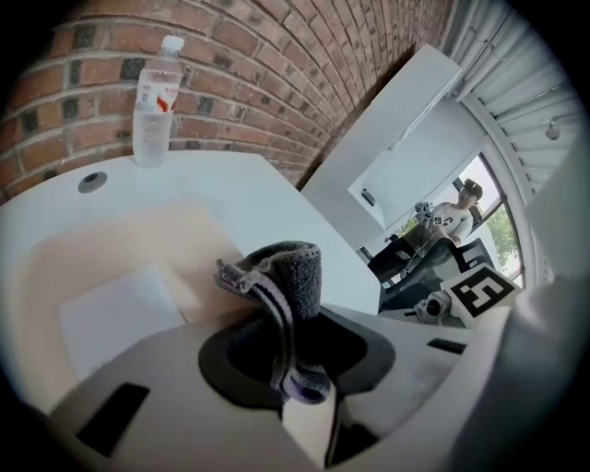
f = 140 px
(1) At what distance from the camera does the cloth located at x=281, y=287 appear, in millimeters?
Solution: 80 mm.
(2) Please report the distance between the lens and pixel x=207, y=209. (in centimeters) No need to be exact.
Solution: 21 cm.
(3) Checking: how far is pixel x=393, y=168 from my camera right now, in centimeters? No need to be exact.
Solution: 148 cm.
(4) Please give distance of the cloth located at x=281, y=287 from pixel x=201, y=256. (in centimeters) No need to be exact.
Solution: 15 cm.
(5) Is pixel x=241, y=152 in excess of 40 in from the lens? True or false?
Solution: False.
